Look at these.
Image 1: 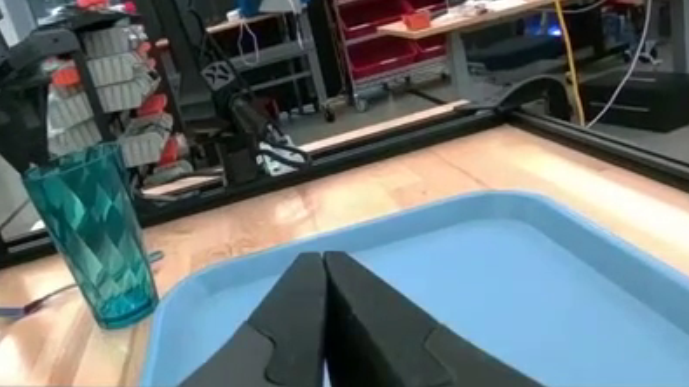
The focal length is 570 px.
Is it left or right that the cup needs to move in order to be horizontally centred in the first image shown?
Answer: Right.
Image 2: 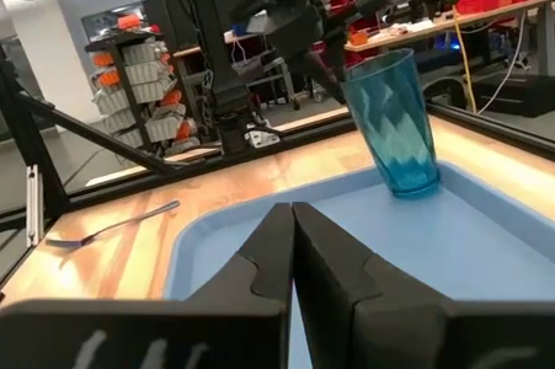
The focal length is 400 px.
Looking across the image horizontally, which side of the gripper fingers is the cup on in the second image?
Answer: Right.
